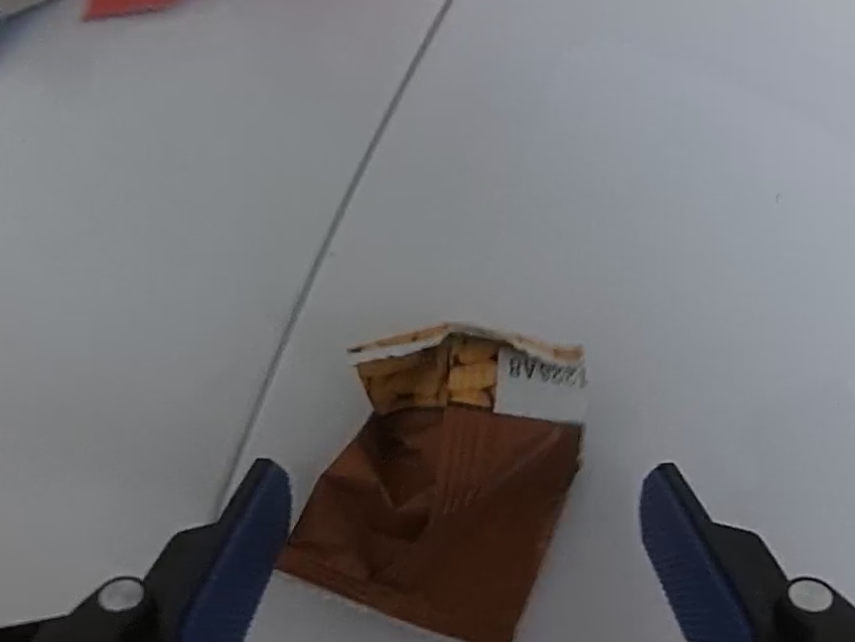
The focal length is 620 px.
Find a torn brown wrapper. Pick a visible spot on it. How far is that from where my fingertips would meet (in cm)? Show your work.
Where the fingertips would meet: at (464, 488), depth ≈ 13.1 cm
Torn brown wrapper: at (432, 520), depth ≈ 11.1 cm
Ahead = object depth - fingertip depth = 11.1 - 13.1 = -2.0 cm
Right of the fingertips ≈ -0.6 cm
Down from the fingertips ≈ 0.1 cm
Distance = √(ahead² + right² + down²) = √((-2.0)² + (-0.6)² + 0.1²) = 2.1 cm
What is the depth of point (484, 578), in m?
0.114
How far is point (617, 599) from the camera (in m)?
0.125
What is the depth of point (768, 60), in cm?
16.2
